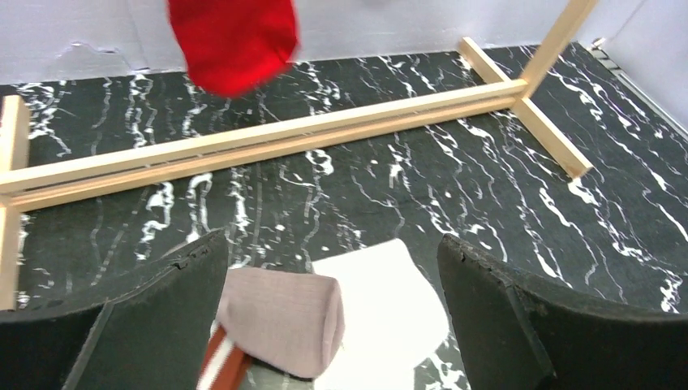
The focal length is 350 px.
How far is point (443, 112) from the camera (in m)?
0.445
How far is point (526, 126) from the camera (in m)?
0.476
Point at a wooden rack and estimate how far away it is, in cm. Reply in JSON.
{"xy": [36, 187], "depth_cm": 31.0}
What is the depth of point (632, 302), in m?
0.345
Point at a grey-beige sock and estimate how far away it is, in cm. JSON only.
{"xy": [280, 313], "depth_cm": 28.8}
